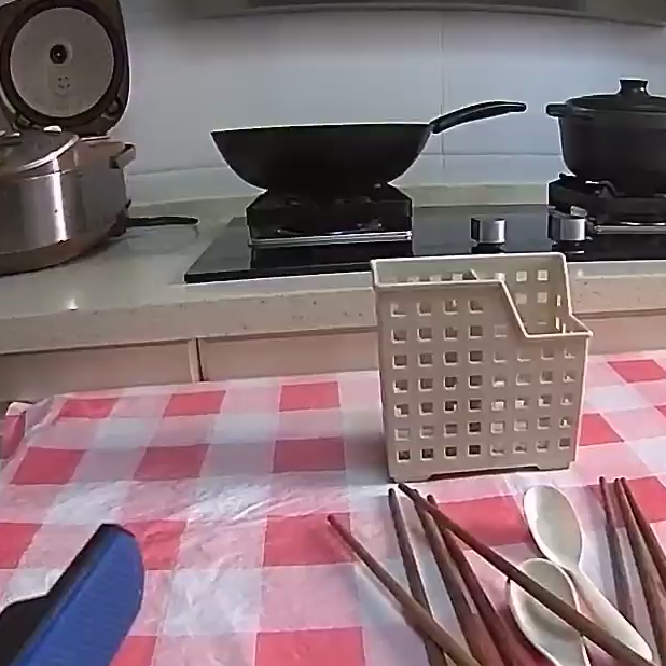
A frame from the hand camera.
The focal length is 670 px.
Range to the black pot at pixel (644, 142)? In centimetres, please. 85 cm
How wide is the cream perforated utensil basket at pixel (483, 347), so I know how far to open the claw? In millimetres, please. 142 mm
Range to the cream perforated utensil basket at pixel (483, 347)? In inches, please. 17 in
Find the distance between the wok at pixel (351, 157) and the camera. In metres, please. 0.80 m
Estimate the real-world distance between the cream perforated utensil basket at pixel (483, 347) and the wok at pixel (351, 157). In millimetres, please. 445 mm
